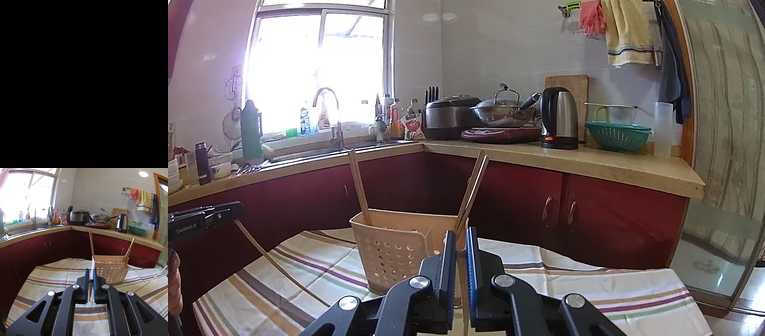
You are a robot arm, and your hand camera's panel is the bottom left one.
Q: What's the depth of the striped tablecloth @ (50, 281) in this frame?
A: about 14.6in
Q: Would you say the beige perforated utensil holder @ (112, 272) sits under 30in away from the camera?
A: yep
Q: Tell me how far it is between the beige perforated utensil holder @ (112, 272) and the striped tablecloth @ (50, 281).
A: about 12.3in
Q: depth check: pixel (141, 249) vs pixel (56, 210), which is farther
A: pixel (56, 210)
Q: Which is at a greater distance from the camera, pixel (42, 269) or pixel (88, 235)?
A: pixel (88, 235)
